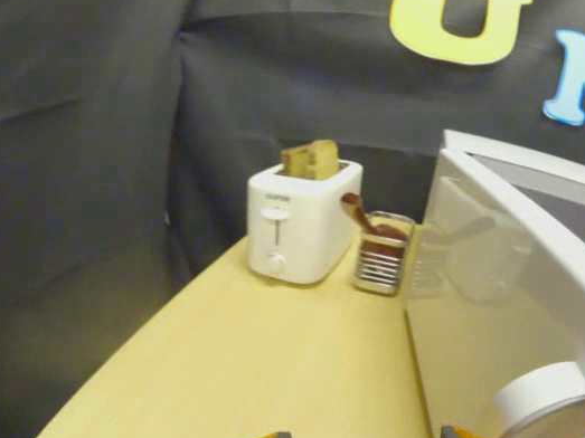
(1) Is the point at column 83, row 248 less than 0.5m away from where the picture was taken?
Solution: no
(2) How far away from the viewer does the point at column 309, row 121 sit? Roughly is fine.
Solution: Somewhere near 0.86m.
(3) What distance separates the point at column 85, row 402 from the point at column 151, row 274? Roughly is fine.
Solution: Around 0.60m.
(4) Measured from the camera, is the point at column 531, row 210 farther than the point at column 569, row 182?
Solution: no
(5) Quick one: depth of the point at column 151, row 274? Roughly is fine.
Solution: 0.88m or so.
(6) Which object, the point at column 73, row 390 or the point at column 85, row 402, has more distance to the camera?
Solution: The point at column 73, row 390, by depth.
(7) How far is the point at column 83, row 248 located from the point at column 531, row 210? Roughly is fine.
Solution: Around 0.76m.
